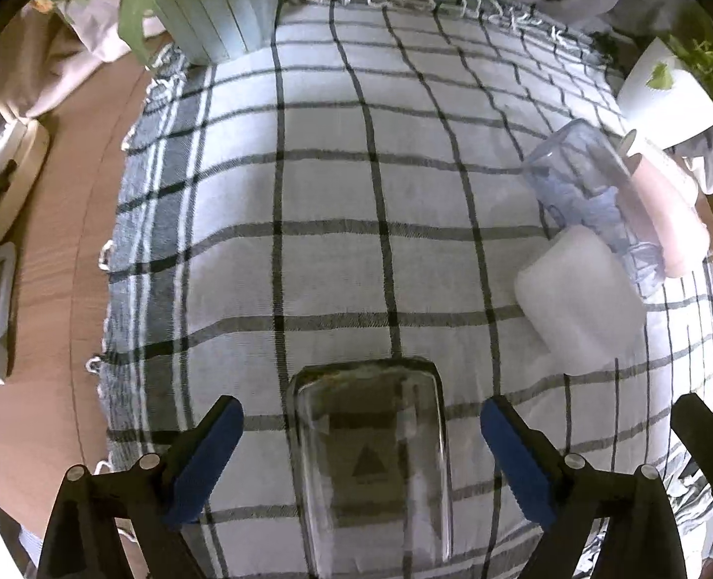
### Length of the straight line joining the surface at (x=200, y=435) and the surface at (x=527, y=530)?
around 8.4 inches

### Estimate the distance between the camera and the surface at (x=460, y=466).
around 5.7 inches

### Is the surface at (x=527, y=530) further away from the camera than the surface at (x=442, y=57)? Yes or no?
no

### In this photo, does the surface at (x=365, y=464) lie less than 10 inches from the point the shot was taken from? Yes or no?
yes

### Work out how much farther the surface at (x=351, y=73) lies from the camera than the surface at (x=200, y=435) does.
around 5.2 inches

### What depth would a depth sensor at the camera report for the surface at (x=417, y=195)?
around 7.1 inches

